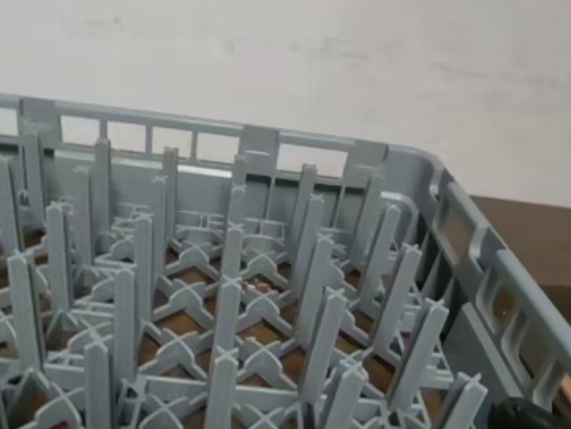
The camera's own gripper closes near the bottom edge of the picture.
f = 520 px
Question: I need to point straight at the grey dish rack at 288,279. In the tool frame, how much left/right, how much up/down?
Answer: right: 0.041 m, down: 0.135 m

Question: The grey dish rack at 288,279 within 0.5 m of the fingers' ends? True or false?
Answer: true

